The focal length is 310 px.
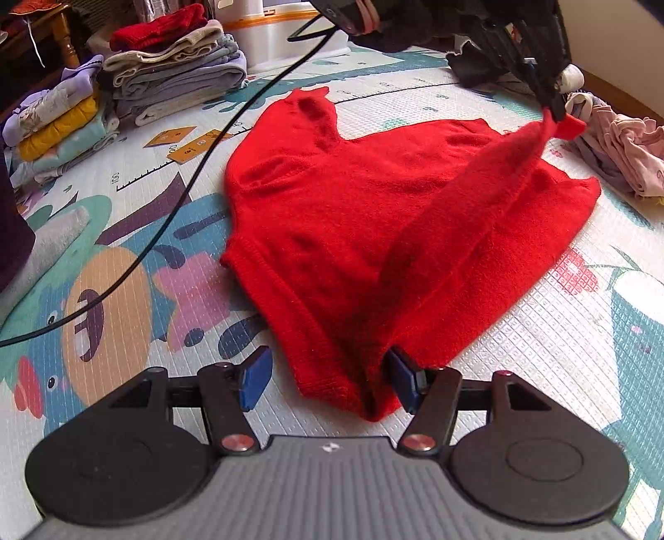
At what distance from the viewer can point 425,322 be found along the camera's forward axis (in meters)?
0.17

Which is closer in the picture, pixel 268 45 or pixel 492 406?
pixel 492 406

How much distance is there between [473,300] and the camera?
182 mm

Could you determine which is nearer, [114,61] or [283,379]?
[283,379]

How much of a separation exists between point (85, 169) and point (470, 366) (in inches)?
25.67

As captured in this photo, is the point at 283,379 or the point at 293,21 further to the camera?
the point at 293,21

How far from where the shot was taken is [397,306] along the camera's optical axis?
16.1 cm

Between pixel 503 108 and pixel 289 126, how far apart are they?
1.308 feet

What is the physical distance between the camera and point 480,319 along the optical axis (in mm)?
175

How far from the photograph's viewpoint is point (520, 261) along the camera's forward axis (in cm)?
19.5

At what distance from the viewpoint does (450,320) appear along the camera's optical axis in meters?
0.18

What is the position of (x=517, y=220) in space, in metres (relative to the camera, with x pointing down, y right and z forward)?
(-0.049, 0.159, 0.220)

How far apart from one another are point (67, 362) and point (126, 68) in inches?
20.53

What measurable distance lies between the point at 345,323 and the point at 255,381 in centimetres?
9.4

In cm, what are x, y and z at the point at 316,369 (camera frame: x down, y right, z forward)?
(4.9, -0.5, 16.4)

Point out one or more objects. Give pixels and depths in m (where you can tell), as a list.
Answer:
- black cable [205,159]
- red knit sweater [353,207]: 0.252 m
- patterned play mat [581,353]: 0.158 m

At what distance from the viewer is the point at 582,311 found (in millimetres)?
179

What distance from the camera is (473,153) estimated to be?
0.31 m
